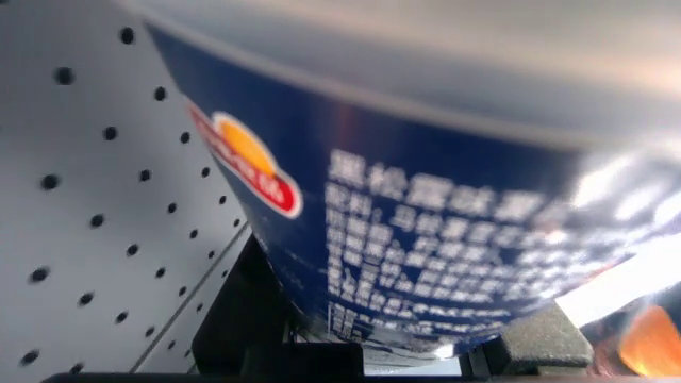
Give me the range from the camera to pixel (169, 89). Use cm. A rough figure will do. 13 cm.
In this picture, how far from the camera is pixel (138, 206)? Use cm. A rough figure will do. 13 cm.
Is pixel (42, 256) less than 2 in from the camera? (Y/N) N.
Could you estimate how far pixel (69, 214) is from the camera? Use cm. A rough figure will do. 11 cm.
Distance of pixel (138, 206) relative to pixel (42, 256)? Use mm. 34 mm.
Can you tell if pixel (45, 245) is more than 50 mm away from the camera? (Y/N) Y.
